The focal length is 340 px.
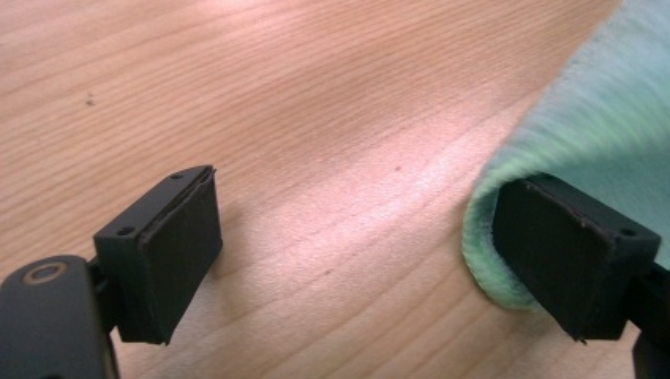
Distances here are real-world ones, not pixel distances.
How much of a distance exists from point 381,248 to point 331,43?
8.3 cm

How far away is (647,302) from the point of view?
0.061m

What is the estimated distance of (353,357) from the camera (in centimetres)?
9.1

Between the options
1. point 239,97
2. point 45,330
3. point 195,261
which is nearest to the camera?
point 45,330

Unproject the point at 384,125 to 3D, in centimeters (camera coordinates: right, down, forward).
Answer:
(1.7, -2.2, 11.9)

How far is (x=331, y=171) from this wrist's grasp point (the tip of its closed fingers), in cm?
1.4

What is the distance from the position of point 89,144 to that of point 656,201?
0.585 ft

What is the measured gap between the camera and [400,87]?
0.125m

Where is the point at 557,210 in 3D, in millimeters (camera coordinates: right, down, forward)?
(48, 5, 74)

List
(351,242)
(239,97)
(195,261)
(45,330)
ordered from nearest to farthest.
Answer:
1. (45,330)
2. (195,261)
3. (351,242)
4. (239,97)

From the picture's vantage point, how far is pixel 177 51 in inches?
5.22

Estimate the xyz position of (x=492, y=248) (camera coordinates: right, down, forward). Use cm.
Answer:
(4.3, 1.6, 9.3)

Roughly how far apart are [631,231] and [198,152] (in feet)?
0.379

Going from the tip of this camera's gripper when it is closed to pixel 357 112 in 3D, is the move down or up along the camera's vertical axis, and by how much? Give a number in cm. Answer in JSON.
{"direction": "up", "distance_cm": 2.9}

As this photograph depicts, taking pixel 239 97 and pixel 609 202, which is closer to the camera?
pixel 609 202

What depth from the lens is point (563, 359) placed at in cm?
9.0

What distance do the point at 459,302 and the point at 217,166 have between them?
8.5cm

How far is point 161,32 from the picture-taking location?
0.448 ft

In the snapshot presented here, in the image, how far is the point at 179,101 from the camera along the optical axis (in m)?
0.123

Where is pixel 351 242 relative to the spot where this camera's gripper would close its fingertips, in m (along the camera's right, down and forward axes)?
(-0.005, 0.014, -0.009)

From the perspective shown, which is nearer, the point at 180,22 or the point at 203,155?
the point at 203,155

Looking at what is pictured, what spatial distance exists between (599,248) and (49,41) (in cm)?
19.1

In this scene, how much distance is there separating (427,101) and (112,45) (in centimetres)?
12.4

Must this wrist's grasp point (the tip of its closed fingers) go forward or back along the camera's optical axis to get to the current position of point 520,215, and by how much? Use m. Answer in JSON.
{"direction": "back", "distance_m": 0.026}

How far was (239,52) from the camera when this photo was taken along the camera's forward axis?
5.20 inches

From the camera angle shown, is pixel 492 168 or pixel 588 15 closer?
pixel 492 168

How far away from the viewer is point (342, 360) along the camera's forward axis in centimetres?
9.1
